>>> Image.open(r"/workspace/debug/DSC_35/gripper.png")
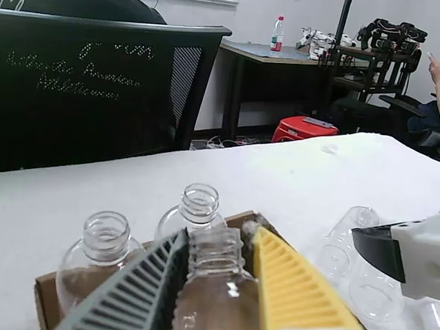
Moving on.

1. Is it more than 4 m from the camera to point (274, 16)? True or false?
False
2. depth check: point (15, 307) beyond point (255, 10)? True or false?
False
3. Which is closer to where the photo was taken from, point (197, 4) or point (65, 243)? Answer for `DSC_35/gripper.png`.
Point (65, 243)
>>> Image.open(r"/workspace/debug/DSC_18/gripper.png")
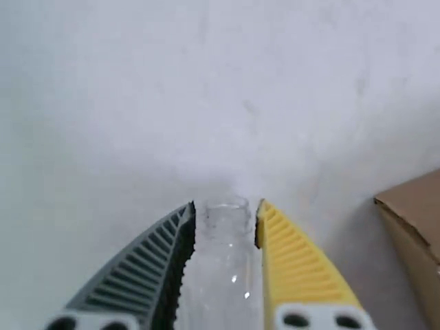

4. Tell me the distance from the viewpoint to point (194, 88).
~0.14 m
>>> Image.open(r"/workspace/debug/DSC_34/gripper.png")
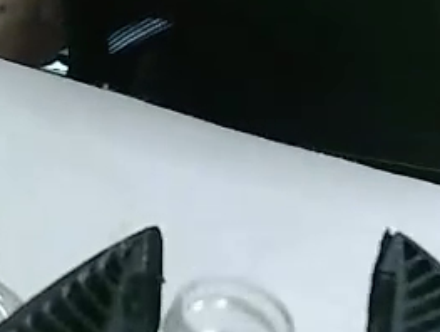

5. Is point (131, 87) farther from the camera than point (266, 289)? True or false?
True
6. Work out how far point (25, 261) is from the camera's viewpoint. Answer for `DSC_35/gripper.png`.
~0.29 m
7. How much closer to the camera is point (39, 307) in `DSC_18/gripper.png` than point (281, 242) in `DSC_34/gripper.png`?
0.18 m
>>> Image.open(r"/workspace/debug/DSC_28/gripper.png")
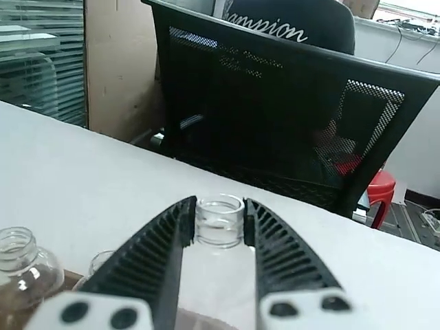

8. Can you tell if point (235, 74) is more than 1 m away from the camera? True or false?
False
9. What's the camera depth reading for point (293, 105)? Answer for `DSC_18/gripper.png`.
~0.14 m
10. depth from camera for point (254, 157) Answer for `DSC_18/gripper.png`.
~0.14 m
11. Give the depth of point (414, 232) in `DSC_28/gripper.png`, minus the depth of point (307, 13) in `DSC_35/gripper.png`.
-0.47 m
